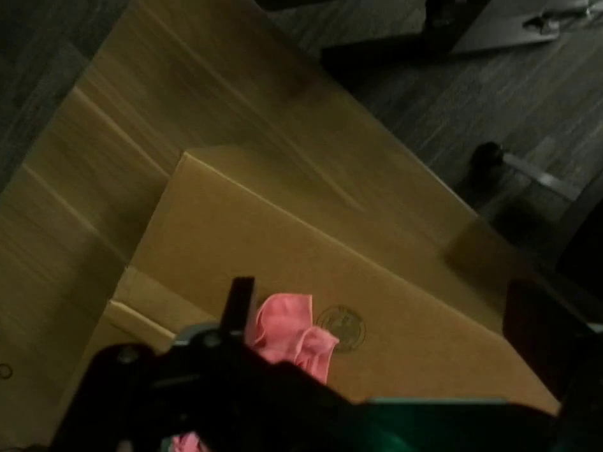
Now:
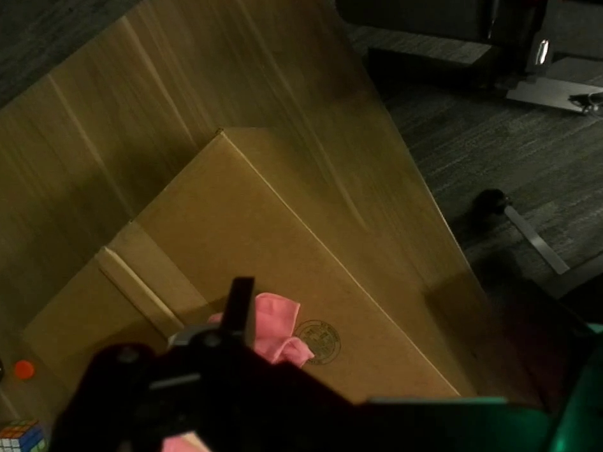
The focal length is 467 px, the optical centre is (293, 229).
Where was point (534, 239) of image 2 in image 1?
[542, 177]
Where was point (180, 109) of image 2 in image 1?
[152, 155]
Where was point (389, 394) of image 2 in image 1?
[430, 358]
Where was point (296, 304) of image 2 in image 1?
[307, 297]
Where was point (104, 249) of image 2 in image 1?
[110, 302]
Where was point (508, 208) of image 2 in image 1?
[507, 156]
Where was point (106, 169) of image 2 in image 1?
[101, 235]
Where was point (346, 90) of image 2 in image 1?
[301, 85]
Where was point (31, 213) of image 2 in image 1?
[45, 300]
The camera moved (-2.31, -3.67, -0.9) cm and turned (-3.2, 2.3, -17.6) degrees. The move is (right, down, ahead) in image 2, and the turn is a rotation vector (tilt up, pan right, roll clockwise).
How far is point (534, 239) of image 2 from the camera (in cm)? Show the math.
Same point in image 1: (542, 177)
Lens distortion: small
Without the rotation = (542, 177) rotated by (3.2, -2.3, 17.6) degrees = (527, 226)
Parallax in y = 226 − 239 = -13 px
Pixels from centre = 226 − 229 = -3 px
Depth = (focal length × move down − pixels from centre × move ahead) ÷ parallax = (467 × (-3.67) − (-3) × (-0.9)) ÷ (-13) = (-1713.89 − 2.7) ÷ (-13) = -1716.59 ÷ (-13) = 132.0 cm
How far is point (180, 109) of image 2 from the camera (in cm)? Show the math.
Same point in image 1: (152, 155)
Lens distortion: small
Without the rotation = (152, 155) rotated by (3.2, -2.3, 17.6) degrees = (164, 84)
Parallax in y = 84 − 109 = -25 px
Pixels from centre = 84 − 229 = -145 px
Depth = (focal length × move down − pixels from centre × move ahead) ÷ parallax = (467 × (-3.67) − (-145) × (-0.9)) ÷ (-25) = (-1713.89 − 130.5) ÷ (-25) = -1844.39 ÷ (-25) = 73.8 cm
